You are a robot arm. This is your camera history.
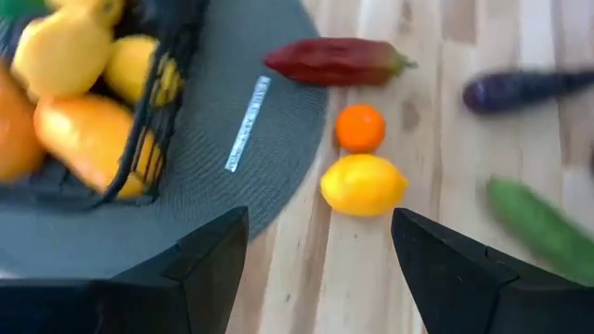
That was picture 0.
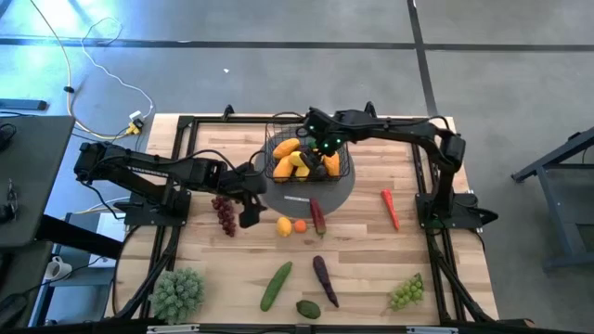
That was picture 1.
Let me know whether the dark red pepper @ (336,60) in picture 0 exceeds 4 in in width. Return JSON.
{"estimate": false}
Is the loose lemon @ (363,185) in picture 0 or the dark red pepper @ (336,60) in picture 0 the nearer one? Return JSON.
{"estimate": "loose lemon"}
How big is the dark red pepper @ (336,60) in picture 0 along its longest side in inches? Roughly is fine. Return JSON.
{"estimate_in": 6}
